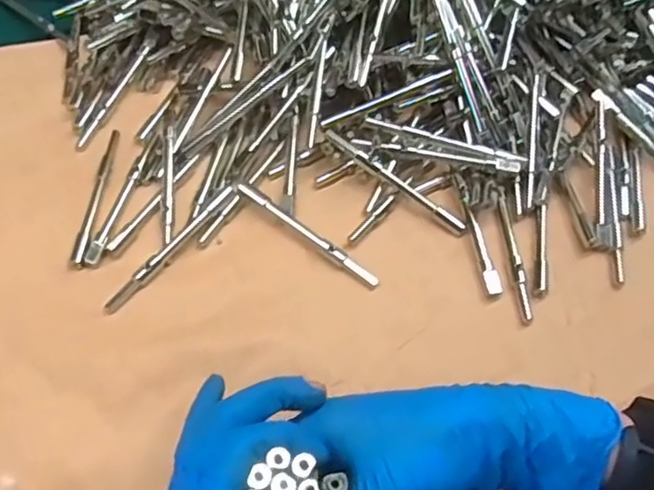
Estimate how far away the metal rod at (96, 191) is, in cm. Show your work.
Opposite edges: (117, 130), (75, 267)
True span ≈ 9.7 cm
Span in pixels = √((117 - 75)² + (267 - 130)²) = 143 px
Focal length ≈ 650 px
Depth = focal length × true span / span in pixels = 650 × 9.7 / 143 = 44.1 cm
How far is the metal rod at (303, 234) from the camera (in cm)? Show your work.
Opposite edges: (236, 184), (378, 286)
True span ≈ 11.4 cm
Span in pixels = √((378 - 236)² + (286 - 184)²) = 175 px
Depth = focal length × true span / span in pixels = 650 × 11.4 / 175 = 42.3 cm
